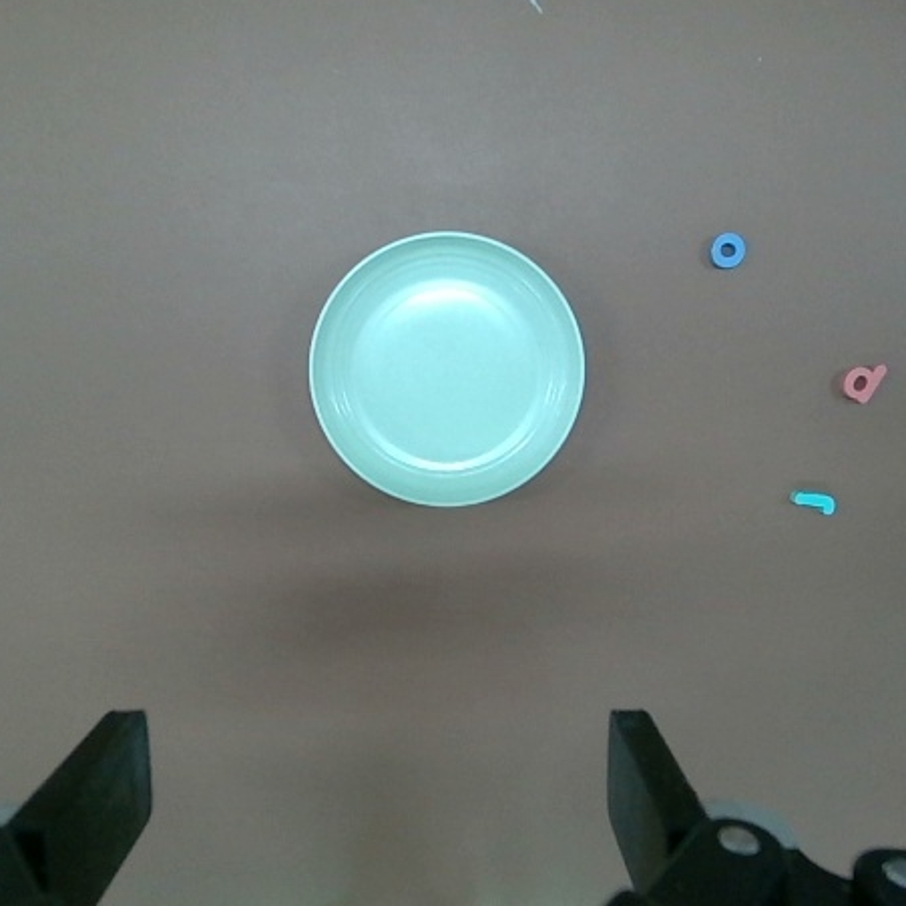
The green plate located at (448, 352): how far in front of the fingers, along the direction the hand points, in centimeters?
=> about 42.3cm
Operator question: how far should I jog the arm left/right and up/down to center on the green plate located at (448, 352), in centimeters?
=> 2.3cm to the right; 8.5cm up
